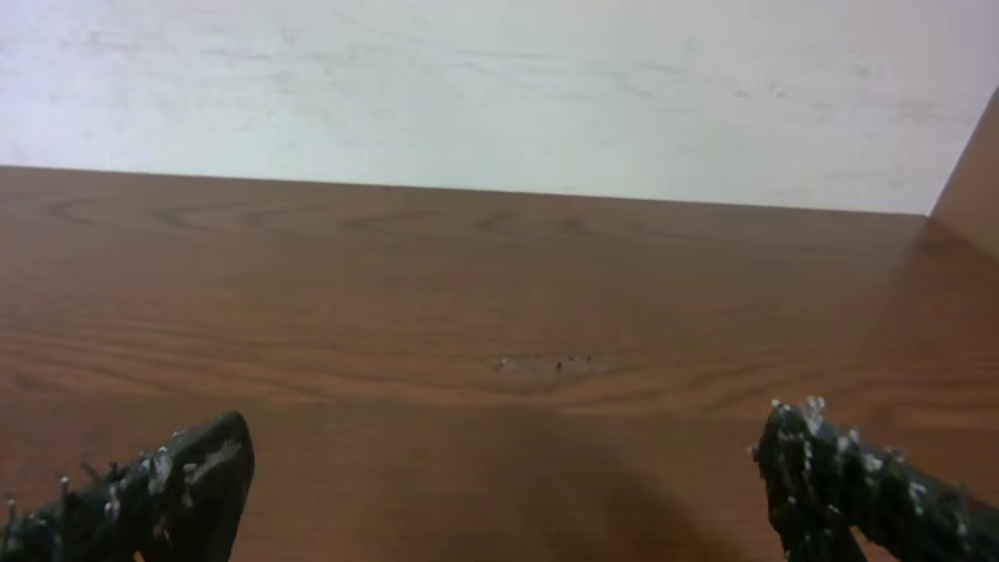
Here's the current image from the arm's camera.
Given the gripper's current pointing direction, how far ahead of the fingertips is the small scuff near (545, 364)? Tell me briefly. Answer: 8.9in ahead.
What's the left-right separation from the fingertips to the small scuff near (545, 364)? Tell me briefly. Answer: Should be 1.3in to the right.
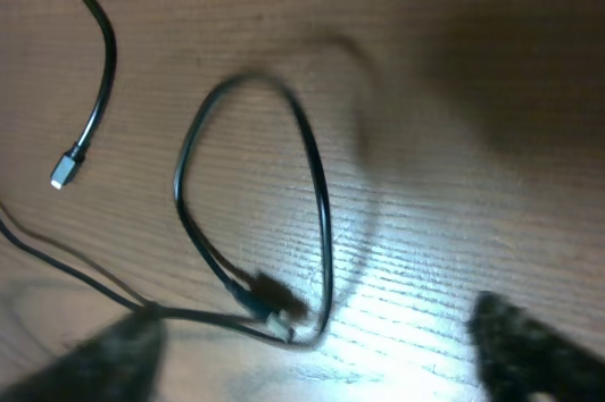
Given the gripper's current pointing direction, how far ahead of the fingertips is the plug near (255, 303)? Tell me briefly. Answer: 3.2in ahead.
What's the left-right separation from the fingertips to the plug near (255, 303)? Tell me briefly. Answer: Should be 1.1in to the left.
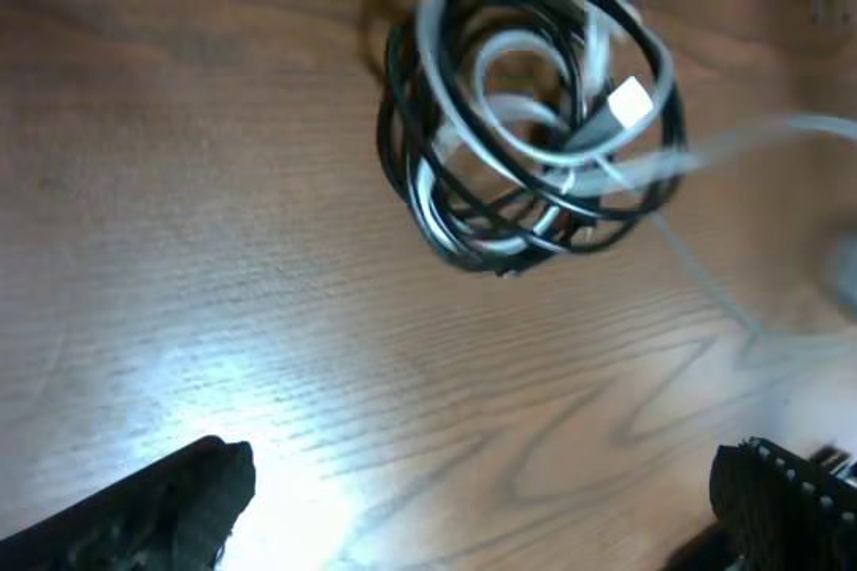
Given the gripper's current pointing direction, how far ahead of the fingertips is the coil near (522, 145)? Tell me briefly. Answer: 6.0in ahead.
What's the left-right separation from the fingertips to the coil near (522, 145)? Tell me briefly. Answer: Should be 0.6in to the right.
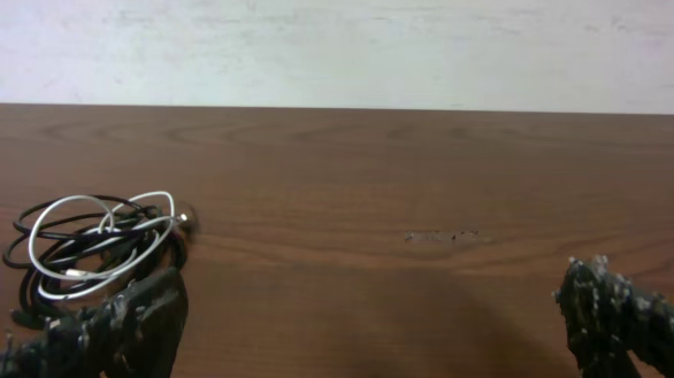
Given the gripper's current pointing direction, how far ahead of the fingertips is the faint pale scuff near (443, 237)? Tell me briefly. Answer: 8.7in ahead.
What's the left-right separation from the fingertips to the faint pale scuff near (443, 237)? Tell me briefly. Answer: Should be 2.8in to the right.
